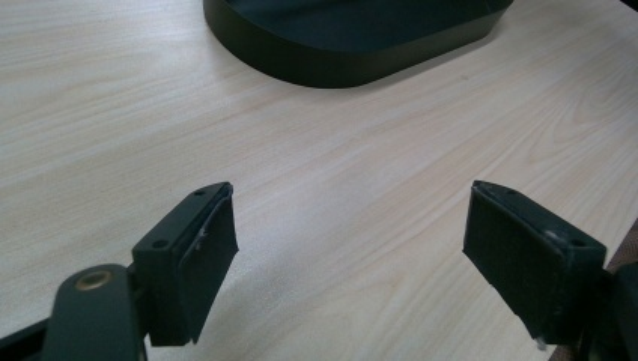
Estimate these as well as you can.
Point 271,118 appears at a camera distance of 18.8 centimeters.
The z-distance from the camera to point 88,257 is 12.9 centimeters.
From the camera's viewpoint, the closer of point 143,118 and point 584,254 is point 584,254.
Looking at point 3,188 and point 555,27, the camera sits closer to point 3,188.
